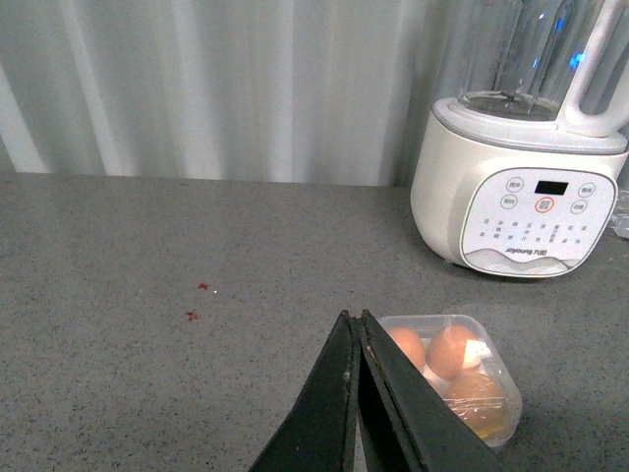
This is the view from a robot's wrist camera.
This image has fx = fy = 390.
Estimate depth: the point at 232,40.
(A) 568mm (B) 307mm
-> (A)
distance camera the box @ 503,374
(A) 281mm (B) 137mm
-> (A)
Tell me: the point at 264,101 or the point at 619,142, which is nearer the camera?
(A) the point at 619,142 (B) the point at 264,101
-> (A)
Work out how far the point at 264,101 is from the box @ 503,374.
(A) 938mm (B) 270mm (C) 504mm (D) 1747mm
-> (C)
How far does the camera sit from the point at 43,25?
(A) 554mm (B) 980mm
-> (A)
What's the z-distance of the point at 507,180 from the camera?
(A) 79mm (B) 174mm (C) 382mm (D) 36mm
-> (C)
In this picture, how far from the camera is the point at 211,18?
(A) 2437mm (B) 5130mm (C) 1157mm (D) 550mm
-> (D)
